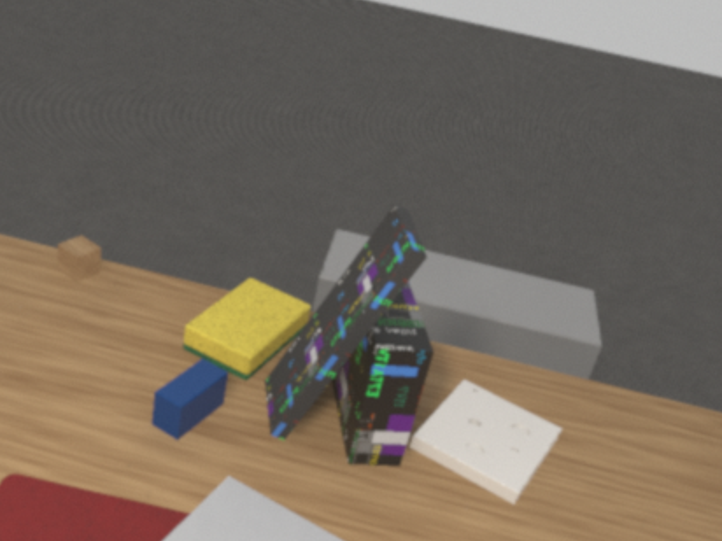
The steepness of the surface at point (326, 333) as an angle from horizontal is 67 degrees.
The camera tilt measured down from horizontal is 31 degrees.
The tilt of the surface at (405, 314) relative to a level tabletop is 0 degrees.
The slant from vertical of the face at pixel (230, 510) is 90 degrees.
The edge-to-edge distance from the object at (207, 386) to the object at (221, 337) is 4 centimetres.
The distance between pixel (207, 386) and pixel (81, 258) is 22 centimetres.
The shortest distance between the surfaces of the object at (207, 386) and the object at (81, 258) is 19 centimetres.
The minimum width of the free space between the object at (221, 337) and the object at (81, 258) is 13 centimetres.
